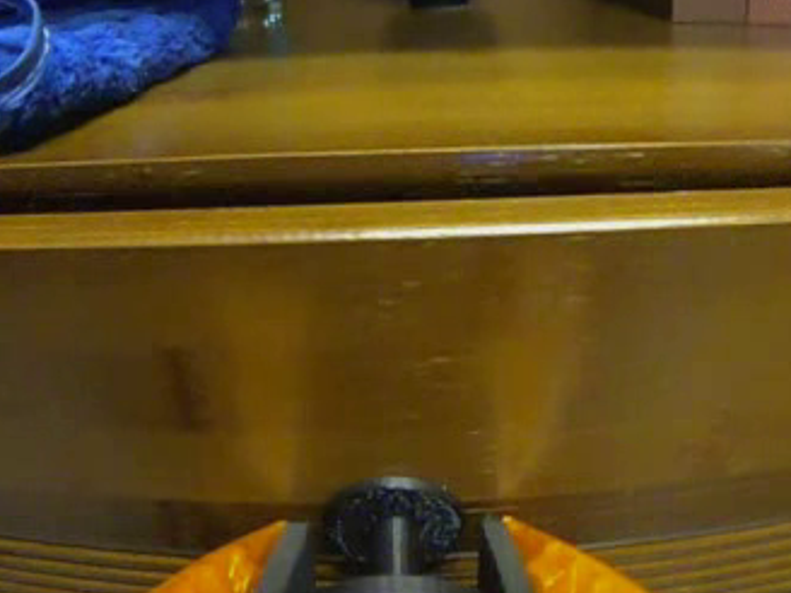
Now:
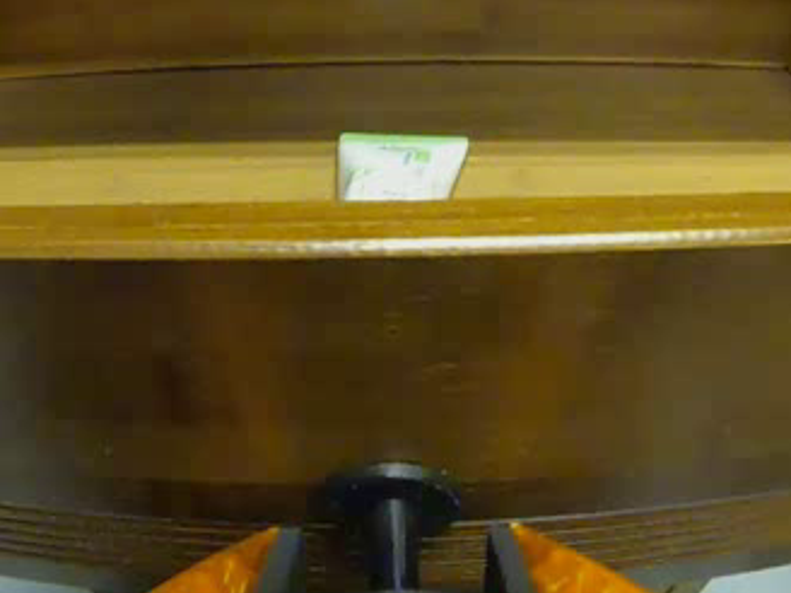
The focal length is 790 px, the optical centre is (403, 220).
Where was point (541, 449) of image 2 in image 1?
moved
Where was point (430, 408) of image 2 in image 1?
moved
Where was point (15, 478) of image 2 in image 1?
moved
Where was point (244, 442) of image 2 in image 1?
moved
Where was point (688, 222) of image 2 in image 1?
moved
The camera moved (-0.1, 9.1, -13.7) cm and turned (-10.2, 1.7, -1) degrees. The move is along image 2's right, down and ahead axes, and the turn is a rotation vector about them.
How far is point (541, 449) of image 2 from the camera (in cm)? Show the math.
In image 1: it moved, so can't triangulate
Estimated depth ≈ 13.5 cm
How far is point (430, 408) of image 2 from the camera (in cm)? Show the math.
In image 1: it moved, so can't triangulate
Estimated depth ≈ 12.9 cm
